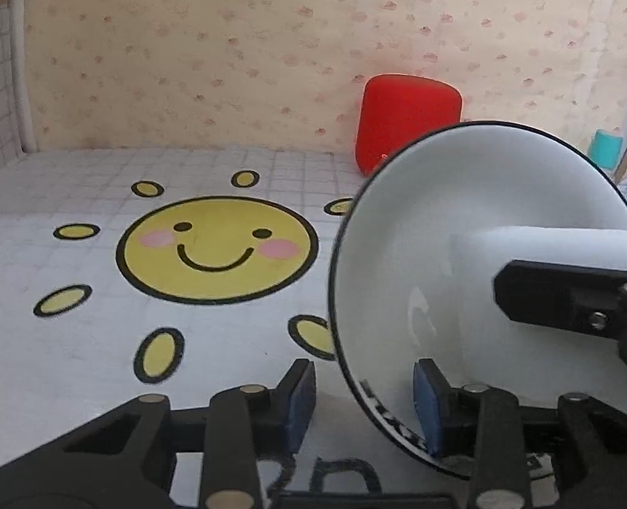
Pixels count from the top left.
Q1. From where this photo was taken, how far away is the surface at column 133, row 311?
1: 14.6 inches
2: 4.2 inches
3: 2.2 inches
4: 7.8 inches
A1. 4

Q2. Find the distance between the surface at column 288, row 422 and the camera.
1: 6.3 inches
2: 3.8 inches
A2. 2

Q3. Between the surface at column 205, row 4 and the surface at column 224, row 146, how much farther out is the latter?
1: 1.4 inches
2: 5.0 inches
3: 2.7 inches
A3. 3

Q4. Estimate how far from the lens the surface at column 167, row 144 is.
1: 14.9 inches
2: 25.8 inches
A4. 1

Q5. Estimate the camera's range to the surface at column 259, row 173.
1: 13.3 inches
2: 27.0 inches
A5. 1

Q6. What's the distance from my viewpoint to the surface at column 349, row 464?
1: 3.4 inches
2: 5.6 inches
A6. 2

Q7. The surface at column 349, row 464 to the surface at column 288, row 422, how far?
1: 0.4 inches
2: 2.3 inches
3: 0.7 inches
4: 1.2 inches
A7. 2

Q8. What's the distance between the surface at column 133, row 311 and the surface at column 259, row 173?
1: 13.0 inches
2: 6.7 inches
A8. 2

